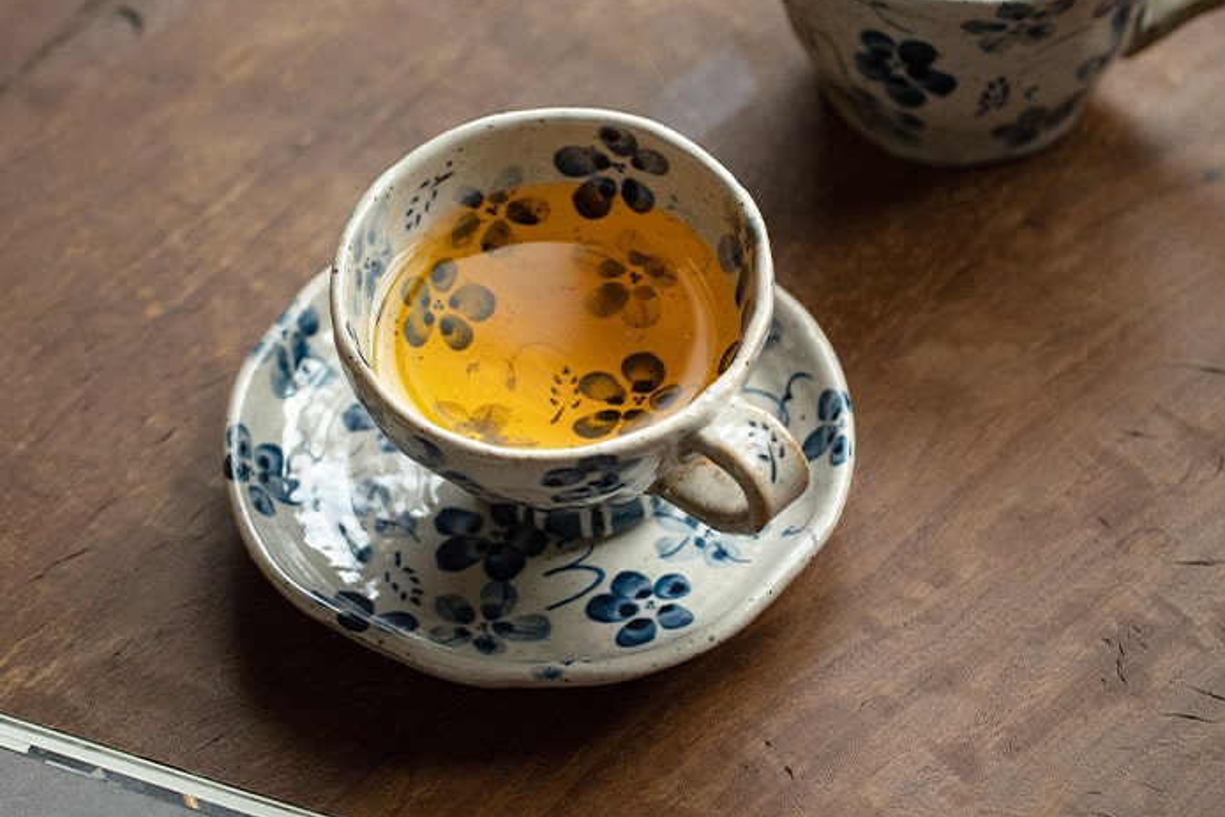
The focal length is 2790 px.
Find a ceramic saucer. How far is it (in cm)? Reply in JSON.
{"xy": [480, 547], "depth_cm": 64.5}
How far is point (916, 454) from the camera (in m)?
0.68
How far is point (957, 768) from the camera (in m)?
0.62
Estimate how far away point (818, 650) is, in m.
0.64
